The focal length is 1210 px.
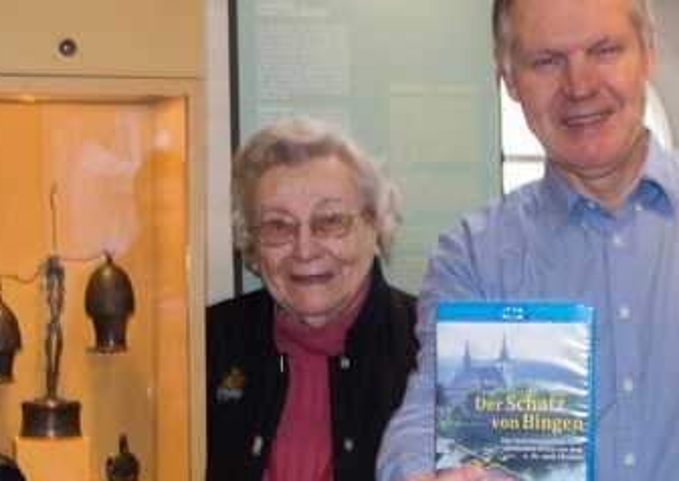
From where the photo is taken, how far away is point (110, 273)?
114 inches

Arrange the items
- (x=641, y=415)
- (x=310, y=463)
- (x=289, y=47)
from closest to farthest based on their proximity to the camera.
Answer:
1. (x=641, y=415)
2. (x=310, y=463)
3. (x=289, y=47)

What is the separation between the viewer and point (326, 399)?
2.61 metres

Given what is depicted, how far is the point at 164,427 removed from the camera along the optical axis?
2.79m

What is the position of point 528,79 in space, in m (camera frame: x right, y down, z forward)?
(0.33, -0.28, 2.20)

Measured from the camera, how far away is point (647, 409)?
2.10m

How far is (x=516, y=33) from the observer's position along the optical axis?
7.29 ft

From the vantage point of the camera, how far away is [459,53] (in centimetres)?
376

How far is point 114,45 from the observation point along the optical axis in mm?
2659

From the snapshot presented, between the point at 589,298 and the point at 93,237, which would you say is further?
the point at 93,237

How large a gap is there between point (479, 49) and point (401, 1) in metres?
0.29

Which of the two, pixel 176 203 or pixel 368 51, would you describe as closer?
pixel 176 203

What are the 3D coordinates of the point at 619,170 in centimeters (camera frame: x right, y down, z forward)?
(49, -12, 222)

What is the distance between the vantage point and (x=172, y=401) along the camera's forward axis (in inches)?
108

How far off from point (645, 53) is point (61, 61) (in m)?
1.21

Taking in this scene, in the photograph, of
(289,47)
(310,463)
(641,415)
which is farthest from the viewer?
(289,47)

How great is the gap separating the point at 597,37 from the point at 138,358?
1334 millimetres

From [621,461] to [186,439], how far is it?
3.25ft

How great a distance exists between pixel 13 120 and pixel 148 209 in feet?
1.24

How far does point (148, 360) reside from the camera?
2867 millimetres

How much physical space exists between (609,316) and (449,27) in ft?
5.84

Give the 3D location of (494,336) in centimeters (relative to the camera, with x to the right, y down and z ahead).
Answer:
(22, 14, 178)
